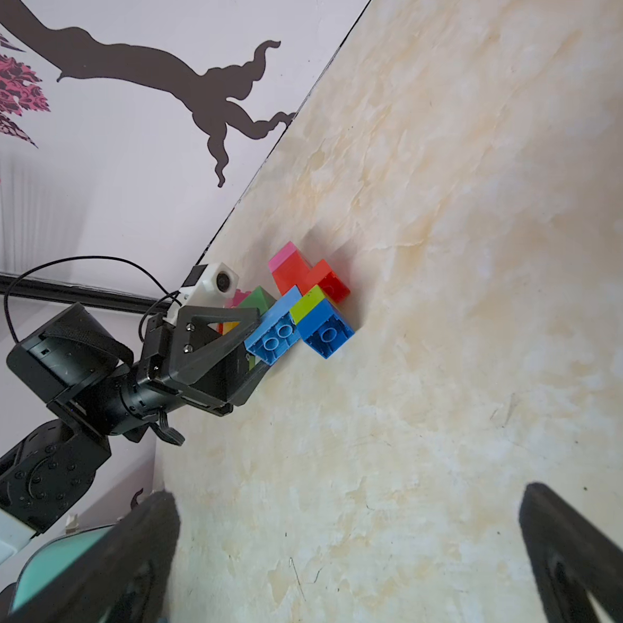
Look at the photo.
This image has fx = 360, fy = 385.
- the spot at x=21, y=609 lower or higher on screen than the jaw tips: Lower.
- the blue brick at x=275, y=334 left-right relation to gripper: Left.
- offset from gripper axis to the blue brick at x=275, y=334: 2.7 inches to the left / 2.9 inches down.
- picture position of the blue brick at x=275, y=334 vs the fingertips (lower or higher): Higher.
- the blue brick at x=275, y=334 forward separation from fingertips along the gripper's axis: 8.2 inches.
